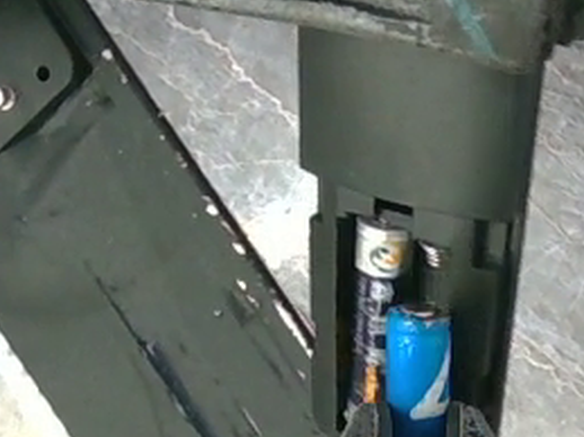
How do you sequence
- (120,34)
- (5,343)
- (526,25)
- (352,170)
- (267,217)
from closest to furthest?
(526,25)
(352,170)
(267,217)
(120,34)
(5,343)

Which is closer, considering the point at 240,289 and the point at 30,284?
the point at 240,289

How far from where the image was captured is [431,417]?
0.455ft

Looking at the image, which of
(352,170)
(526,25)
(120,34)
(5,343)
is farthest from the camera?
(5,343)

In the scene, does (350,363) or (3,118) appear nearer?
(350,363)

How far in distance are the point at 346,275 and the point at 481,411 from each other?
0.107ft

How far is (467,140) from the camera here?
12.6 centimetres

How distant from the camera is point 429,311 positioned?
13.3 centimetres

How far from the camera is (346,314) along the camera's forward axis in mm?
151

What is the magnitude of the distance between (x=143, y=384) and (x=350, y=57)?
26.5 centimetres

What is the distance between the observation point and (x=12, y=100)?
1.249ft

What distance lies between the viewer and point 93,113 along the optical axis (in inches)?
14.79

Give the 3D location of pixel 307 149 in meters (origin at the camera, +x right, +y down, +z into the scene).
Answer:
(0.003, -0.011, 0.145)

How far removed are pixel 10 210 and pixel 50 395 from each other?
0.080 meters

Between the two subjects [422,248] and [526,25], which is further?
[422,248]

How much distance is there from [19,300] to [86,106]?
0.088 metres

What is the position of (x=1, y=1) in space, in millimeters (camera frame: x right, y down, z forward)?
(-113, -85, 381)

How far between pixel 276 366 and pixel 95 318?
8.2 cm

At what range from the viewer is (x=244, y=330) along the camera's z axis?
35.2cm

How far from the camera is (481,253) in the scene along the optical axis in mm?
135

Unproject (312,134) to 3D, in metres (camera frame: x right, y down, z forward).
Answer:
(0.004, -0.013, 0.142)

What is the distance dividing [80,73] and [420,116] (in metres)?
0.269

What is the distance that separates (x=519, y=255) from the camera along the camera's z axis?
135mm
